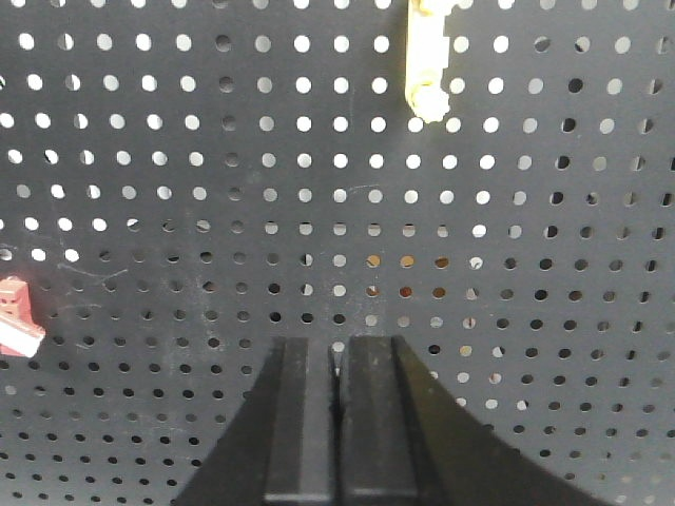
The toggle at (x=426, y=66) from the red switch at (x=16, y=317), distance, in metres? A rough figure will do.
0.22 m.

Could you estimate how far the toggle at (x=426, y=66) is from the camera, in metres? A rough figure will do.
0.20 m.

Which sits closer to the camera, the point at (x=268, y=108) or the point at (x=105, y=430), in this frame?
The point at (x=268, y=108).

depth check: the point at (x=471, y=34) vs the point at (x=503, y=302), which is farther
The point at (x=503, y=302).

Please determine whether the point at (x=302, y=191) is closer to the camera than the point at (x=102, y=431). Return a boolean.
True

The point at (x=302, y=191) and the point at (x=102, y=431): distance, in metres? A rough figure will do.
0.19 m.

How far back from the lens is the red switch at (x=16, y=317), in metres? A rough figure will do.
0.26 m.

